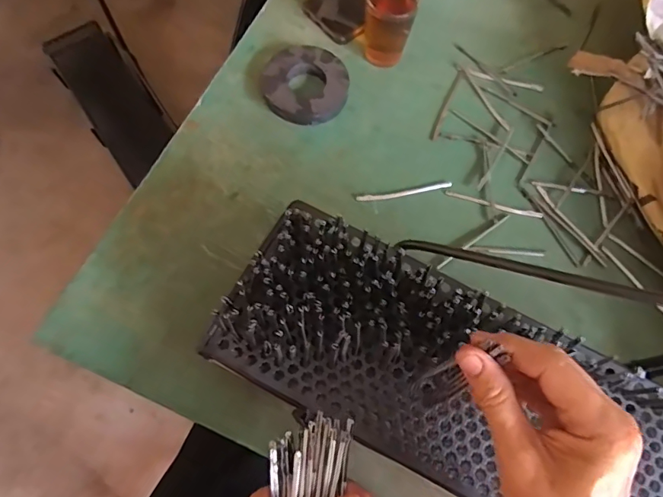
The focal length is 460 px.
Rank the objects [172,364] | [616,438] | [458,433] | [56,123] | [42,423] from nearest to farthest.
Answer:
[616,438], [458,433], [172,364], [42,423], [56,123]

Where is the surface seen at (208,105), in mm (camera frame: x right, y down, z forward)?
(-139, -161, 527)

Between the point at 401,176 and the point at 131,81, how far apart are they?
1.060 metres

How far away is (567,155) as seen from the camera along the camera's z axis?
512mm

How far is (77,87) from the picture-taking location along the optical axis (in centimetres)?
121.8

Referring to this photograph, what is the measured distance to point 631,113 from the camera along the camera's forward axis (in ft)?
1.599

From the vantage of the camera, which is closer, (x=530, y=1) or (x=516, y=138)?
(x=516, y=138)

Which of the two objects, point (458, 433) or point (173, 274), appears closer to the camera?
point (458, 433)

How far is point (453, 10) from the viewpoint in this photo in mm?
586

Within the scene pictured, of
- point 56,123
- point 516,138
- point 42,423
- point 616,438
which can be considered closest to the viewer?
point 616,438

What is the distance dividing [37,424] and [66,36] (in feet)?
3.105

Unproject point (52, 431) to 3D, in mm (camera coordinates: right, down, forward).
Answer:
(-577, 381, 972)

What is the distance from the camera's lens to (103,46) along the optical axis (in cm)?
125.0

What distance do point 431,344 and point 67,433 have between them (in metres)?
0.955

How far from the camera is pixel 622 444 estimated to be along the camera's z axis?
0.204m

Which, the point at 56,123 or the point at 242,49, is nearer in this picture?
the point at 242,49

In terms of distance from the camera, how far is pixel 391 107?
53.4 cm

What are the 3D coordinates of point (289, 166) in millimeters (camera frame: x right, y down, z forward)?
(-45, -89, 503)

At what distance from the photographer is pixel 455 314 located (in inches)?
12.68

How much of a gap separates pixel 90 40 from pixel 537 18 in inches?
44.85

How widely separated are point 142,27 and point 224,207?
110.4 centimetres

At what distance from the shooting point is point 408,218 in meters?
0.482

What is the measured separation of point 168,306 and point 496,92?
43.7cm
